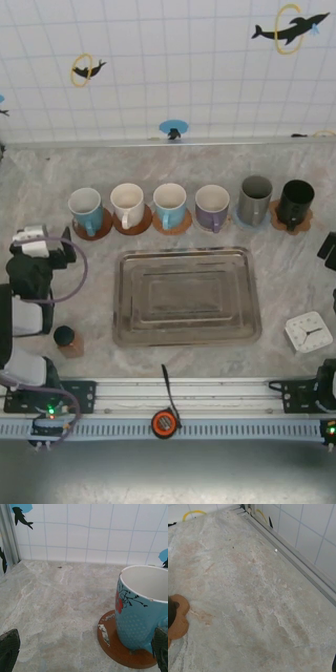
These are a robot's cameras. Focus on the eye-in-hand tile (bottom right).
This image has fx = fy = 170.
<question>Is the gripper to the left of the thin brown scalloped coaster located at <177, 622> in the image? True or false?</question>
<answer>false</answer>
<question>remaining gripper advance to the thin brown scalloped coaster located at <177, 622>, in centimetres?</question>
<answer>14.7cm</answer>
